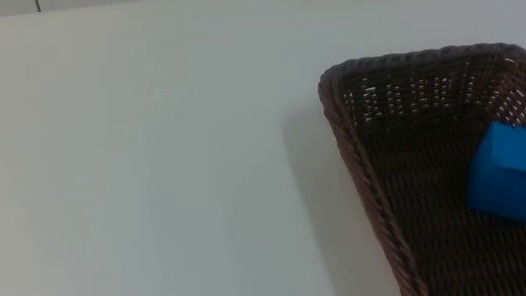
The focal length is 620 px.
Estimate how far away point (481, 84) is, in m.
0.555
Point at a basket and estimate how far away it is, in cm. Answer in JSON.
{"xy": [425, 59], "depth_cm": 53.8}
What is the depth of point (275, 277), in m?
0.476
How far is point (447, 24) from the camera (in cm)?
68.7
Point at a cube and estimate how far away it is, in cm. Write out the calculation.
Position in the image: (498, 173)
Edges: (496, 121), (496, 215)
Size in pixels = 215 - 121 = 94 px
Physical size ≈ 7.2 cm
Distance = focal length · physical size / size in pixels = 620 · 7.2 / 94 = 47.5 cm
